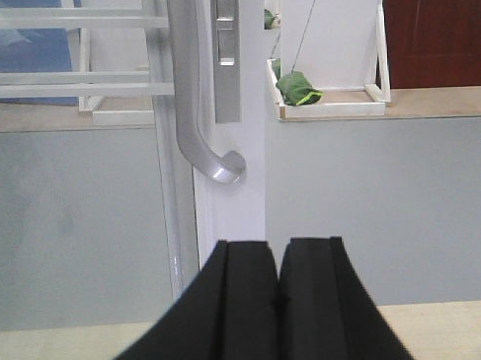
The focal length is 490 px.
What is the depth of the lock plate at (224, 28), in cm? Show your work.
True span ≈ 2.4 cm
Endpoints: (213, 28), (237, 28)
Apparent span = 237 − 213 = 24 px
Distance = focal length × true span / apparent span = 490 × 2.4 / 24 = 49.0 cm
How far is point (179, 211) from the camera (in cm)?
54.7
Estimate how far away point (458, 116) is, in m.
2.708
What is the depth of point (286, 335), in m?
0.084
